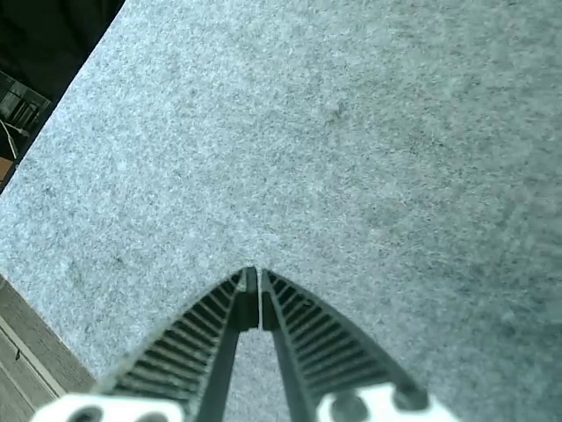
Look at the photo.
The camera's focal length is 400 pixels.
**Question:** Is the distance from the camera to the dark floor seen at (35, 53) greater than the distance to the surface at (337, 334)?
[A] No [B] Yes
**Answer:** [B] Yes

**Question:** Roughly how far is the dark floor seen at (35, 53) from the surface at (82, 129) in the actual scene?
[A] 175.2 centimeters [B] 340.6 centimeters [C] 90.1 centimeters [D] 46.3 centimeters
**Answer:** [D] 46.3 centimeters

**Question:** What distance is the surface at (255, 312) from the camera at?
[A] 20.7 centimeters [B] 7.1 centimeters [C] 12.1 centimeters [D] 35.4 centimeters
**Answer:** [C] 12.1 centimeters

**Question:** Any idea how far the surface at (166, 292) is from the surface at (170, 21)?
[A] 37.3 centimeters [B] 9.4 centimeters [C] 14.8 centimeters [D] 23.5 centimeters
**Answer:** [D] 23.5 centimeters

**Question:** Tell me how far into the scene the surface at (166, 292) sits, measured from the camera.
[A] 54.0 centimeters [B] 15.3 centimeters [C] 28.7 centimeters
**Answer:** [C] 28.7 centimeters

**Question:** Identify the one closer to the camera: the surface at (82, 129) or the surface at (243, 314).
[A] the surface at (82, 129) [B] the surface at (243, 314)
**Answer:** [B] the surface at (243, 314)

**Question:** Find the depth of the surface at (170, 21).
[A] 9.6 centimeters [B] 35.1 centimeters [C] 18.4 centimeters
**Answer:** [B] 35.1 centimeters

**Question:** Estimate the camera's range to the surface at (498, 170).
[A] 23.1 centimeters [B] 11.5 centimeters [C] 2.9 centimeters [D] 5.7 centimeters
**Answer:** [A] 23.1 centimeters

